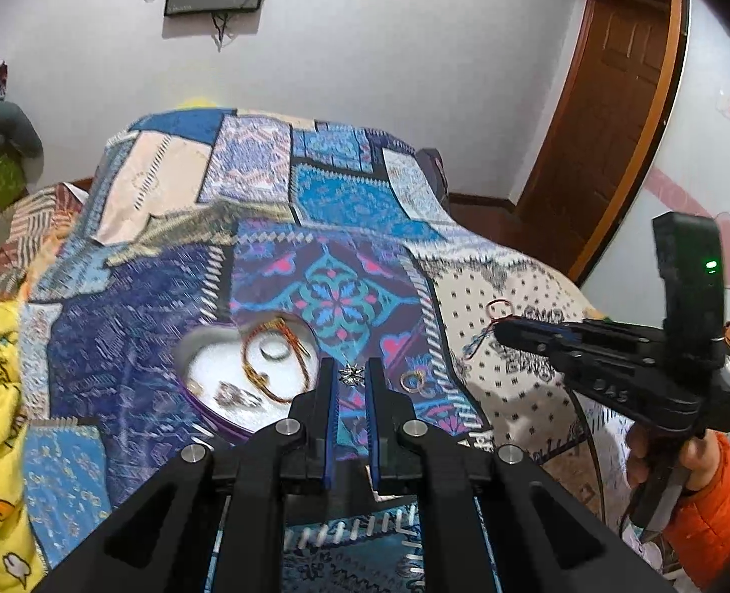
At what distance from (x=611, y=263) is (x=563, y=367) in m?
1.195

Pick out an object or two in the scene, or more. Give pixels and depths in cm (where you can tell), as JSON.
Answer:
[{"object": "small silver star-shaped charm", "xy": [351, 374], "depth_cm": 23.6}, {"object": "patchwork bedspread", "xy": [343, 208], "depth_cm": 54.0}, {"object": "orange sleeve", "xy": [709, 509]}, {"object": "gold ring", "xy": [413, 381]}, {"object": "purple heart-shaped tin", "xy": [187, 354], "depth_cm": 18.0}, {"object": "braided bracelet", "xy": [254, 376]}]

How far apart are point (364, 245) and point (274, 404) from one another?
0.217 meters

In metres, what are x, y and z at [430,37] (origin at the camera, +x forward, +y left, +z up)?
(1.096, -0.336, 1.268)

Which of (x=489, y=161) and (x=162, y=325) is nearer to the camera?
(x=162, y=325)

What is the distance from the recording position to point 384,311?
0.280m

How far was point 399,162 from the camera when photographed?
72.5 centimetres

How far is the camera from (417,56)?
45.92 inches

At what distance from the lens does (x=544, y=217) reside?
181.1cm

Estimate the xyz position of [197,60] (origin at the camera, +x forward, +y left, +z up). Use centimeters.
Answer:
(85.8, 68.9, 98.5)

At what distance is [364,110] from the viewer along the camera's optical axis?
4.344 feet

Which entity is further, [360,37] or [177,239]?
[360,37]

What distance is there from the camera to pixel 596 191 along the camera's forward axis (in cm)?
137.7

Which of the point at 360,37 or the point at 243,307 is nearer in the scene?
the point at 243,307

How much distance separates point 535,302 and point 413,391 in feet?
0.659

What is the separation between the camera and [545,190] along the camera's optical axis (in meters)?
1.759

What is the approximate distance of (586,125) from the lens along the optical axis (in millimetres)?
1334

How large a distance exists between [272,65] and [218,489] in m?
1.458
